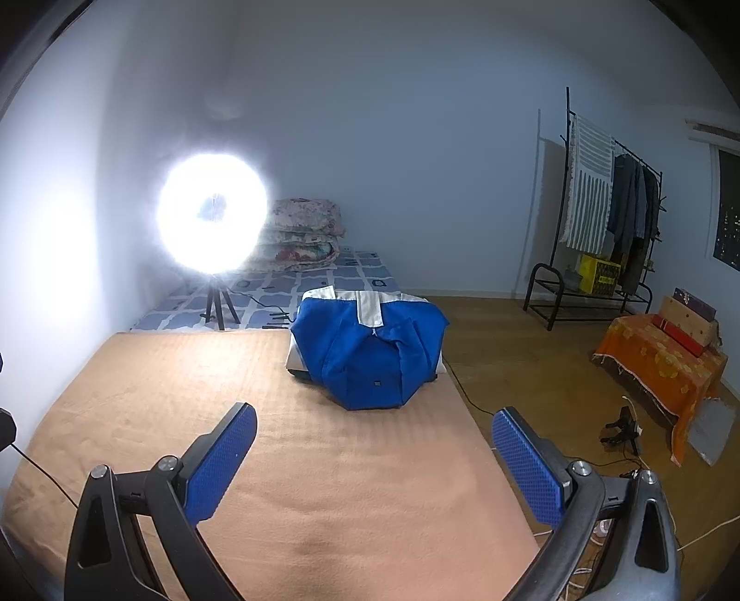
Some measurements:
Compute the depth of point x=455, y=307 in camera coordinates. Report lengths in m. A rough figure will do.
1.75 m.

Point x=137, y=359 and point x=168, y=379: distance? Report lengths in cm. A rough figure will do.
14 cm.

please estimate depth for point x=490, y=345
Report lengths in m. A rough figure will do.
1.39 m.

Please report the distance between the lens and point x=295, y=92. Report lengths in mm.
1347 mm.

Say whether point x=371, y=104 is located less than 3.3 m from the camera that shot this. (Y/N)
Y.

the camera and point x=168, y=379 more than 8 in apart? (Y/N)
Y.

